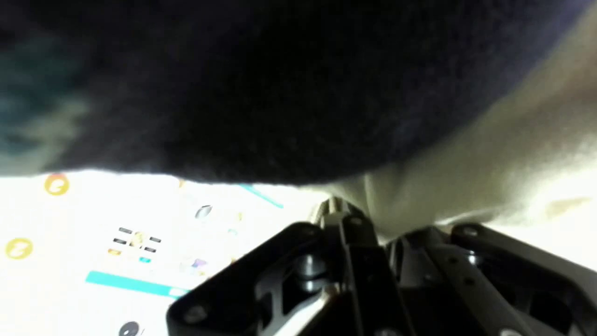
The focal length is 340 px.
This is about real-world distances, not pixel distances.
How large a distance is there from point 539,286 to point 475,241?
21 millimetres

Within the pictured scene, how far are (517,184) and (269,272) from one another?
3.47 inches

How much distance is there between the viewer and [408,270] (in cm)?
11.6

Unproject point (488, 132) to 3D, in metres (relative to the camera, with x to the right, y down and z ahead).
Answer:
(0.065, -0.013, 0.118)

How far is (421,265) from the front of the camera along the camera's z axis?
0.338 ft

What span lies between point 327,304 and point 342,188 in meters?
0.056

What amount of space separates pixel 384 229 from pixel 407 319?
0.192ft

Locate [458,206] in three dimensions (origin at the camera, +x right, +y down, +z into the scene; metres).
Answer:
(0.056, 0.013, 0.120)

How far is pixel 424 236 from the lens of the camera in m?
0.118

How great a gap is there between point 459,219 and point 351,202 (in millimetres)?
42

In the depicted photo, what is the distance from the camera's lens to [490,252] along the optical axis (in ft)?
0.361

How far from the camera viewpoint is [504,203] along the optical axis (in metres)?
0.117

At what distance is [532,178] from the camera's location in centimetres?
11.5

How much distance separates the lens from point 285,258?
0.346ft

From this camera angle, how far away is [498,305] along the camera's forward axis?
0.077 m

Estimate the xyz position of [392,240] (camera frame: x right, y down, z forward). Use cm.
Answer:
(3.5, 2.7, 13.0)

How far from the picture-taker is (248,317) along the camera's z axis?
0.086 meters
